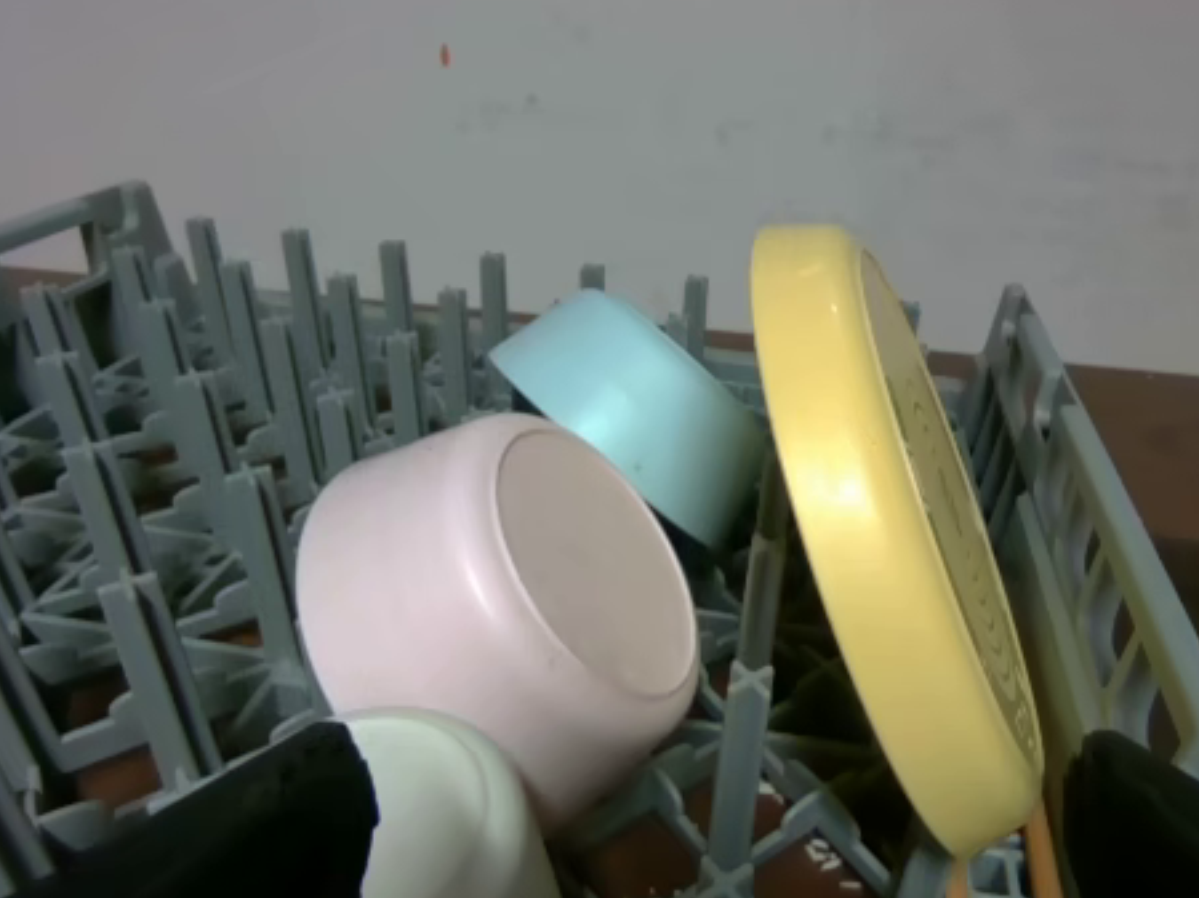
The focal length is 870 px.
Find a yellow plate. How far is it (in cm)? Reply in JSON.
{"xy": [880, 488], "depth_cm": 17.6}
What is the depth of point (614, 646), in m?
0.22
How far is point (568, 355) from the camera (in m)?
0.30
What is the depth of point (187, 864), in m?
0.07
